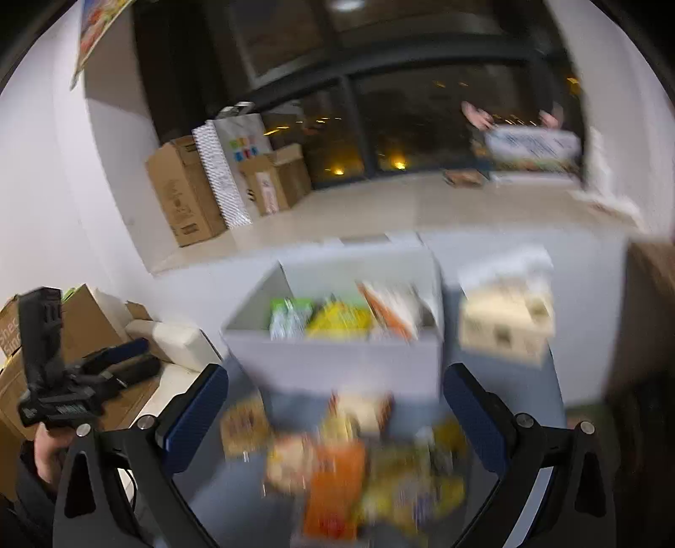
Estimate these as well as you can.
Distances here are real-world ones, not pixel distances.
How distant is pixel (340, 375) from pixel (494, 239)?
335mm
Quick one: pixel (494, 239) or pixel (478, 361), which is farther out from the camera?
Pixel (494, 239)
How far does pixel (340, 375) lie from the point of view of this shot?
310mm
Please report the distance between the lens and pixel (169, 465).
53mm
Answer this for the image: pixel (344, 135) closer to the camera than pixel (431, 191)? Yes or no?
No
